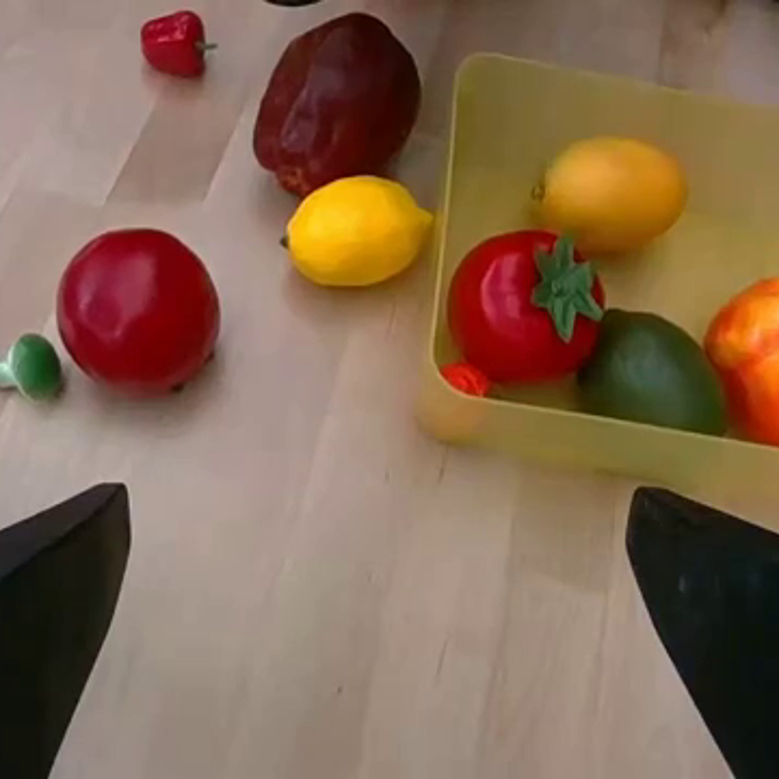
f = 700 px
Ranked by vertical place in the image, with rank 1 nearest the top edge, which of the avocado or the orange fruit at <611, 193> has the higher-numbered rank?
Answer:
the avocado
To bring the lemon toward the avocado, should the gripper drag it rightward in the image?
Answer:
yes
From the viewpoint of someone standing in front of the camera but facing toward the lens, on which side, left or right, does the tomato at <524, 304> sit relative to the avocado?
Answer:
right
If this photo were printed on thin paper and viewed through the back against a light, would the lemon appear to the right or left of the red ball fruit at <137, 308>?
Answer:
left
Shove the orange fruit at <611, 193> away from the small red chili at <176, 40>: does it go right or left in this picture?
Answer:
right
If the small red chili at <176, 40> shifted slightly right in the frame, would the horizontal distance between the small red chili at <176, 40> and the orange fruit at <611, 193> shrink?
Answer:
yes
